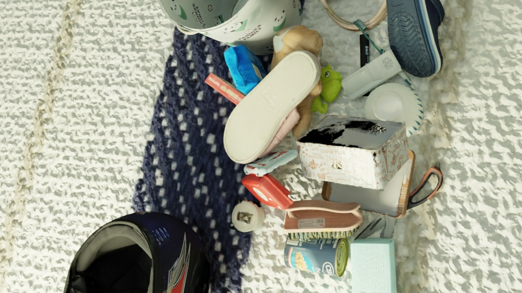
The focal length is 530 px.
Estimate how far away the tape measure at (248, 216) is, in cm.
109.7
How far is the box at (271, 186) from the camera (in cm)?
102.1
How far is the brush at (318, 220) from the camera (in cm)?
98.4
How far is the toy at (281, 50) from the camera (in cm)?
107.5
